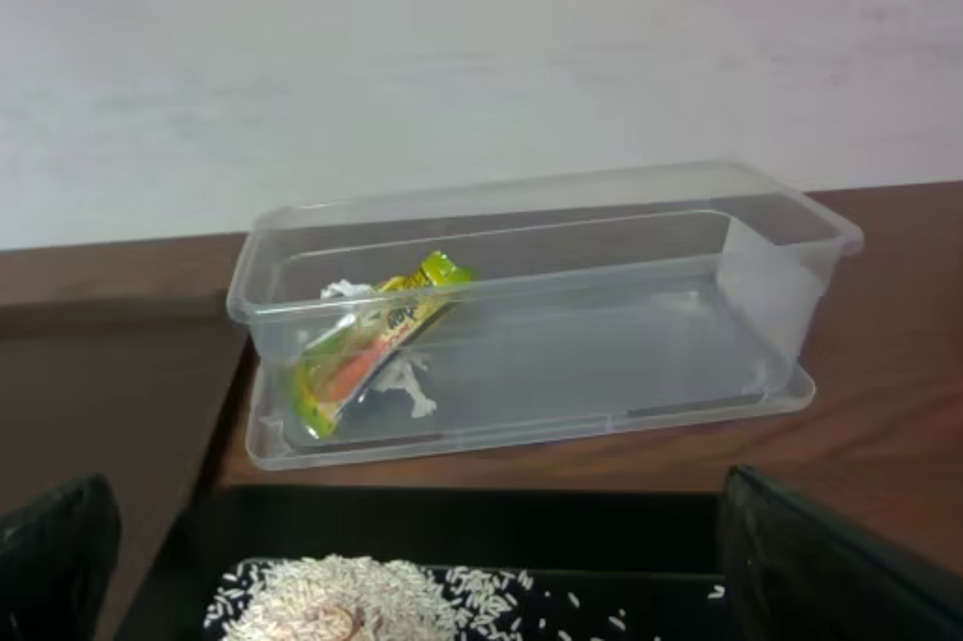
> Sideways adjustment for the snack wrapper seen at <345, 357>?
3.4 cm to the left
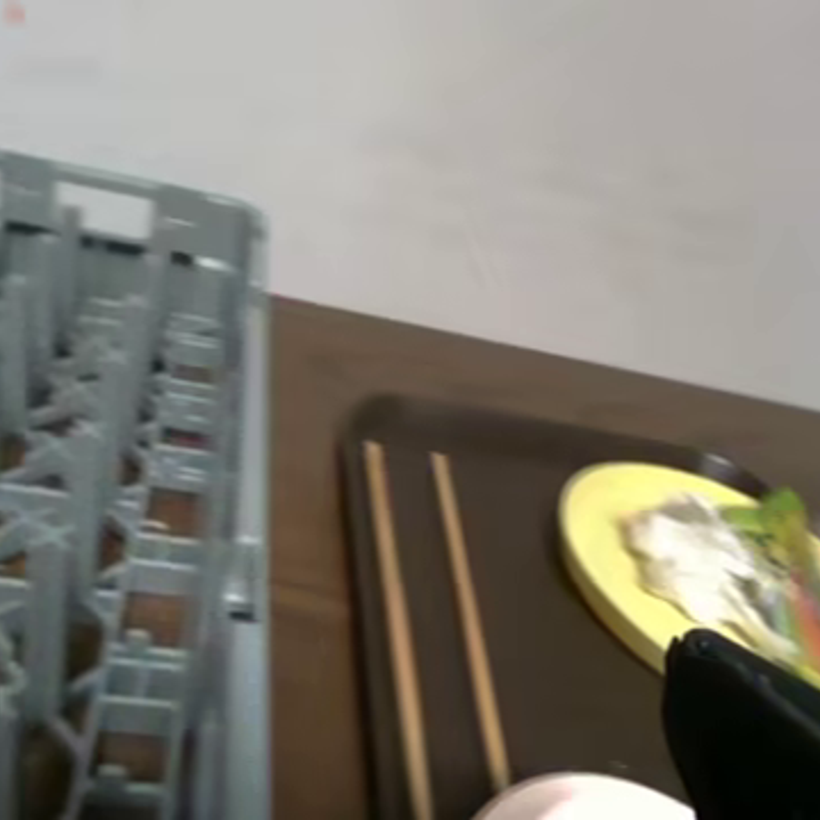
> Sideways adjustment for the plate seen at <622, 488>?
18.3 cm to the right
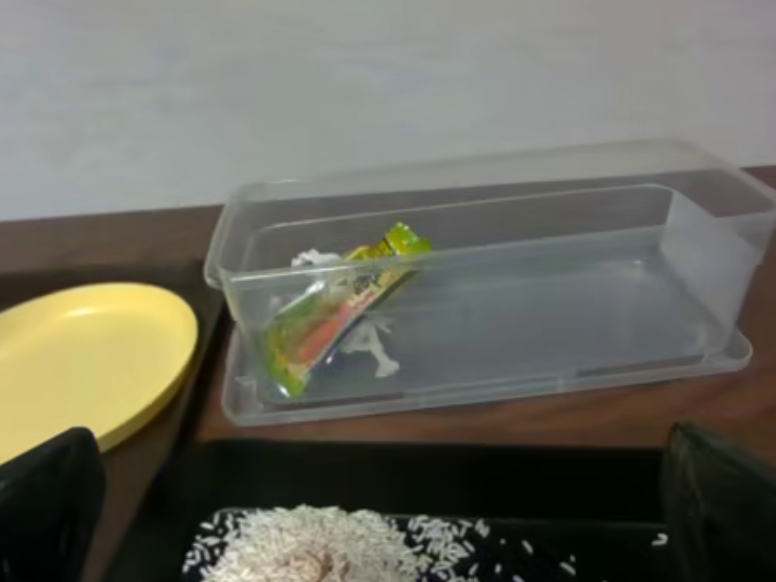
> Sideways adjustment for the snack wrapper seen at <314, 321>?
3.4 cm to the left
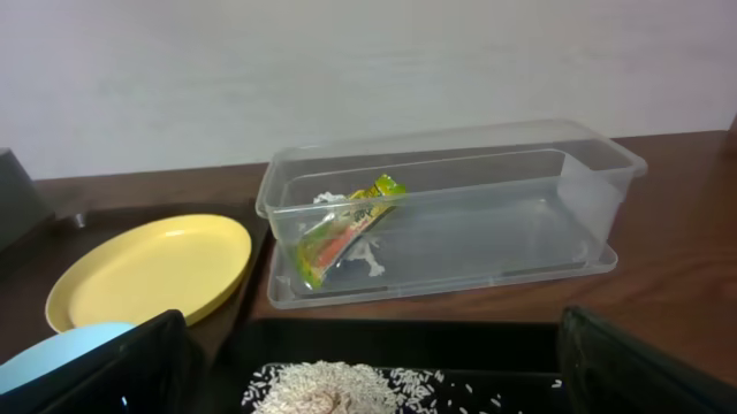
> Sideways adjustment for the light blue bowl seen at <67, 345>?
21.0 cm to the left
